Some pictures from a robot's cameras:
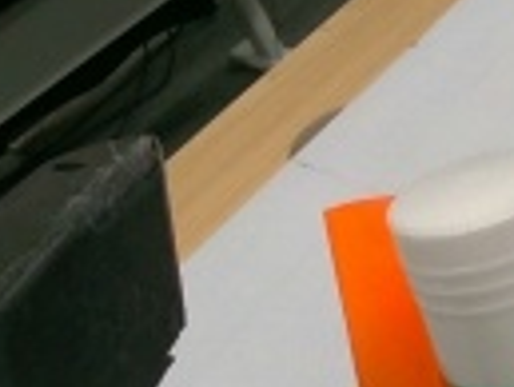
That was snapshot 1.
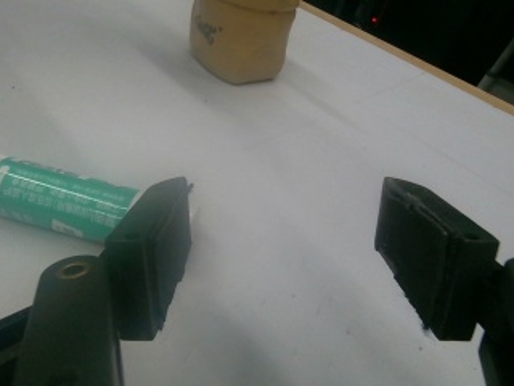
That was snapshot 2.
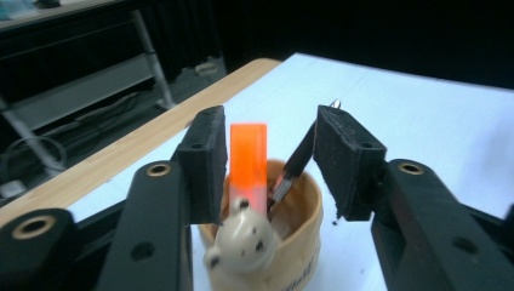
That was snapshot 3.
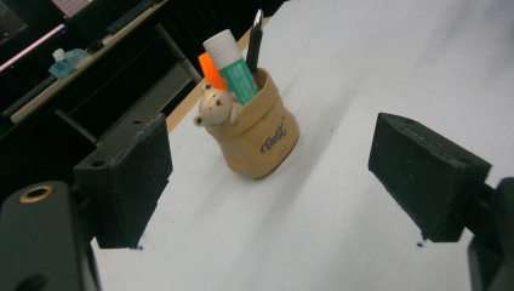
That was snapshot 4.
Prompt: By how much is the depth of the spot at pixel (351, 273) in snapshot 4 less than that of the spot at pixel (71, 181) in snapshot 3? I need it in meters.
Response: 0.165 metres.

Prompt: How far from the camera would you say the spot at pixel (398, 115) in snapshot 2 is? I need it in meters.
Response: 0.299 metres.

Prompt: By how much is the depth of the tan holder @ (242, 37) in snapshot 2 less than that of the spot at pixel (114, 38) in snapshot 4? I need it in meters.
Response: 0.917 metres.

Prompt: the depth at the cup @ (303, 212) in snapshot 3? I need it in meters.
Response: 0.181 metres.

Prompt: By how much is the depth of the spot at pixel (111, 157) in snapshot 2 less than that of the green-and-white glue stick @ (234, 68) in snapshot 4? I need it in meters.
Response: 0.030 metres.

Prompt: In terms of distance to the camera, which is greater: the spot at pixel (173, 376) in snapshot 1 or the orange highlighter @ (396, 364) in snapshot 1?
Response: The spot at pixel (173, 376) in snapshot 1.

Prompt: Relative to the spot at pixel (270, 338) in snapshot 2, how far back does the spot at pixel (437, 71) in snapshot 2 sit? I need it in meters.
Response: 0.328 metres.

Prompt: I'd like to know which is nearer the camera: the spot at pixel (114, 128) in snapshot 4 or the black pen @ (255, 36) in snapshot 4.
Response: The black pen @ (255, 36) in snapshot 4.

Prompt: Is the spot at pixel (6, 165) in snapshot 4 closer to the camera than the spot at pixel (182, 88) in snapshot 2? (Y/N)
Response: N.

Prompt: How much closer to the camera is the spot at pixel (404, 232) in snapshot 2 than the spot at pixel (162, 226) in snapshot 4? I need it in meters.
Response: 0.201 metres.

